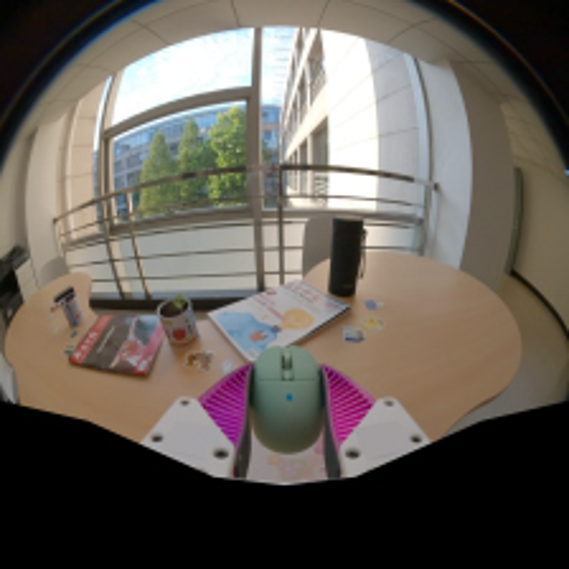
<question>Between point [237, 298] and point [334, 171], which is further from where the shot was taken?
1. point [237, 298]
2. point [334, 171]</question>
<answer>1</answer>
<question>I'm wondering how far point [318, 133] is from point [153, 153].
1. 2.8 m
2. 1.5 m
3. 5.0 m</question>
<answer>2</answer>
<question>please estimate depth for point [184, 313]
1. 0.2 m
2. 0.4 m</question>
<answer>2</answer>
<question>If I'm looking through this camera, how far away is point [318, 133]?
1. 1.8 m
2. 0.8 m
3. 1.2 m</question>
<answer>1</answer>
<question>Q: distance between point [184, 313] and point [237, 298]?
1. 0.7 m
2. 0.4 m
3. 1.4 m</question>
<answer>3</answer>
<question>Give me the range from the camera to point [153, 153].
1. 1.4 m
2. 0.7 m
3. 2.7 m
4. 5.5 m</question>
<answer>1</answer>
